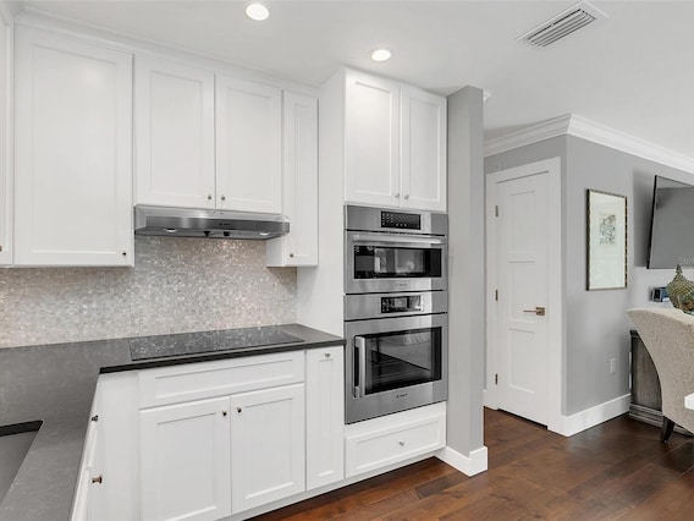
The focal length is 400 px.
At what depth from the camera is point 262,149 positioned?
2.34 m

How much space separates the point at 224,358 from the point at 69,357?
0.68 metres

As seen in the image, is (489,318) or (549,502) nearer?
(549,502)

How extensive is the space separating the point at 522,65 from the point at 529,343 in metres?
2.22

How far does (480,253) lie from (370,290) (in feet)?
2.66

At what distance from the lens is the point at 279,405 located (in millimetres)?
2073

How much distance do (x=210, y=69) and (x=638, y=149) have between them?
3885 mm

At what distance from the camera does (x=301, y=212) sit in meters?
2.47

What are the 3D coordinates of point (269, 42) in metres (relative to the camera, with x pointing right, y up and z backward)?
(-0.41, 1.13, -2.05)

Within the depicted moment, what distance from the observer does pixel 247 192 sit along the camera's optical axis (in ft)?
7.49

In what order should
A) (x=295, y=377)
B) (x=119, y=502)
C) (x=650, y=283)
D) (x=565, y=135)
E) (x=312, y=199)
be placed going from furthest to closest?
1. (x=650, y=283)
2. (x=565, y=135)
3. (x=312, y=199)
4. (x=295, y=377)
5. (x=119, y=502)

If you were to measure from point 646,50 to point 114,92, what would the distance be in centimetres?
283

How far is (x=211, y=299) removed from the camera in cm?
245

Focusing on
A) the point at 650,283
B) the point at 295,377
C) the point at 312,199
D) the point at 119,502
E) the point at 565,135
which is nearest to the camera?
the point at 119,502

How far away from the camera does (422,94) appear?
103 inches

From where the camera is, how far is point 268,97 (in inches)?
93.1

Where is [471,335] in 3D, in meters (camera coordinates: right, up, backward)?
(0.78, -0.47, -2.54)

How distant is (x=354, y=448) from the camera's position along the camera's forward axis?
2307 mm

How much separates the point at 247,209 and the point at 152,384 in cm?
105

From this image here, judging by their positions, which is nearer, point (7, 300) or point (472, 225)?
point (7, 300)

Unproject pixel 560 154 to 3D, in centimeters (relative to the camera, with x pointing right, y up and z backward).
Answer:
(171, 85, -327)

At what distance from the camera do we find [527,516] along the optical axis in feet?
7.07

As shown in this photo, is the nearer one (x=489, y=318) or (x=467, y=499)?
(x=467, y=499)
